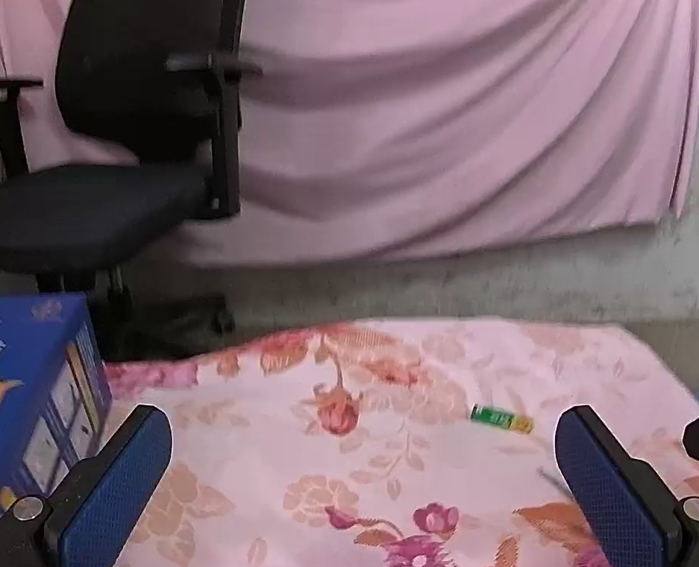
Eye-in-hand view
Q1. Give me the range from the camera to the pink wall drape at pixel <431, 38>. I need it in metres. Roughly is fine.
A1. 0.90

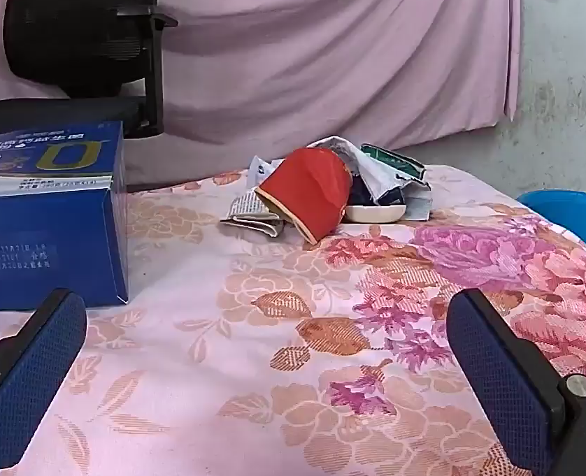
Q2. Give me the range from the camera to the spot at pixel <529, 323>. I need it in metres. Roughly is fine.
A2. 0.22

